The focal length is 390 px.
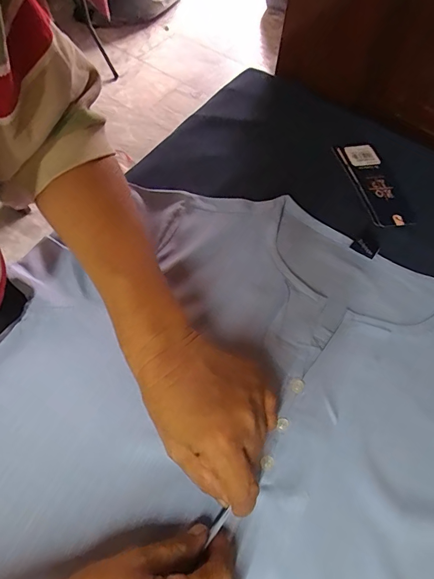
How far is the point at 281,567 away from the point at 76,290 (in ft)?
0.89

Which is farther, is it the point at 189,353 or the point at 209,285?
the point at 209,285

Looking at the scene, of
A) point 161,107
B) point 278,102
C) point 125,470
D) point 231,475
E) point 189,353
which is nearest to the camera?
point 231,475

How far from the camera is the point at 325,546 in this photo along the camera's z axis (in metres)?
0.27

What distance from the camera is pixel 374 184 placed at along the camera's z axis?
0.42 meters

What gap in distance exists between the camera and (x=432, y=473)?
11.65 inches

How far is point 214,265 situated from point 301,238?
95mm

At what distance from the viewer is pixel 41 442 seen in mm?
303

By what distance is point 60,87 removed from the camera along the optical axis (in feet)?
0.84

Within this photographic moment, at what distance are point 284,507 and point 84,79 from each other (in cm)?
33.8

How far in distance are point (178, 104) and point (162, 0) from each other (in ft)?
2.65

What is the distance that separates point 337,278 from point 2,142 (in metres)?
0.29

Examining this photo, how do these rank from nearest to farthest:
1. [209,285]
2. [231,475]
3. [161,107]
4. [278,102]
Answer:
[231,475]
[209,285]
[278,102]
[161,107]

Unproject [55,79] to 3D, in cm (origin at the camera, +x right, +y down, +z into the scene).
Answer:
(-10.3, -13.5, 25.1)

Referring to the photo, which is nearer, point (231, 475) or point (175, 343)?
point (231, 475)

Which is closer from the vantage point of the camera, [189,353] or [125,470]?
[189,353]

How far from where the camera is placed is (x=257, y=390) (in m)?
0.26

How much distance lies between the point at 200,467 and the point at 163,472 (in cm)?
5.2

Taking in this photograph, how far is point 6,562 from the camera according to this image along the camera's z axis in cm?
26.5

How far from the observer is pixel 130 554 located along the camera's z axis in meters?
0.23

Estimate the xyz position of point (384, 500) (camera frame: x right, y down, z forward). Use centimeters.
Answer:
(12.2, 15.4, 28.7)

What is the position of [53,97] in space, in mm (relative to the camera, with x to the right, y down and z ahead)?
(-107, -125, 256)

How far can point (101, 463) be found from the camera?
0.964ft
